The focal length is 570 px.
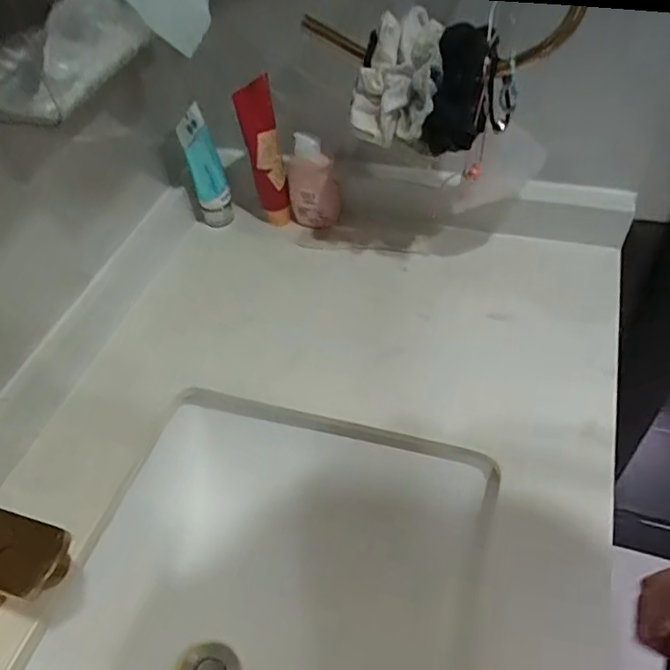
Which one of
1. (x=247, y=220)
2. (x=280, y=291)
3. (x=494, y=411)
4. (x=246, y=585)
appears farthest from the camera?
(x=247, y=220)

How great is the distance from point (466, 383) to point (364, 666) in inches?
10.36

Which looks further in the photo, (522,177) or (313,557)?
(522,177)

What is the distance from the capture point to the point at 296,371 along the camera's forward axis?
53.8 cm

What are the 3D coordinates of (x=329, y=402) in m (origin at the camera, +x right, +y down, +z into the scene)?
(-0.005, 0.060, 0.510)

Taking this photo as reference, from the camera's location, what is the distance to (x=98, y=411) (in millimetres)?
521

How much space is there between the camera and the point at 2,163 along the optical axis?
1.461 ft

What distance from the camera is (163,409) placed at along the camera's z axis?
532 mm

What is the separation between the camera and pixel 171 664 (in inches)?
20.42

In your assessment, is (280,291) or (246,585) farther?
(280,291)

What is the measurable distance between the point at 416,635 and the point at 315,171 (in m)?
0.461

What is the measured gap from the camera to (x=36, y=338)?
49.9 centimetres

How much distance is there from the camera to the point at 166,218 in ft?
2.039

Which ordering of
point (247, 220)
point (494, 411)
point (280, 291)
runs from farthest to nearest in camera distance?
point (247, 220)
point (280, 291)
point (494, 411)

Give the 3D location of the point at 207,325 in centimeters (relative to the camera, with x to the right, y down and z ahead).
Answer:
(-12.9, -0.9, 57.4)

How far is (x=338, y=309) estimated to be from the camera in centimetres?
58.0

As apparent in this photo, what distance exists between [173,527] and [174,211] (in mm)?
337

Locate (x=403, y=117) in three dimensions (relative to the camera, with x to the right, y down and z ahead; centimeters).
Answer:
(5.4, -17.2, 45.1)

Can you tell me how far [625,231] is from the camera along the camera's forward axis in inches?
23.34

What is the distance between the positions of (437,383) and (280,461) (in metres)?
0.171

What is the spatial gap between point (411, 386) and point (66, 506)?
321 mm

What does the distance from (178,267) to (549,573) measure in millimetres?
457

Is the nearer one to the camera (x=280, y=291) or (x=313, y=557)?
(x=313, y=557)
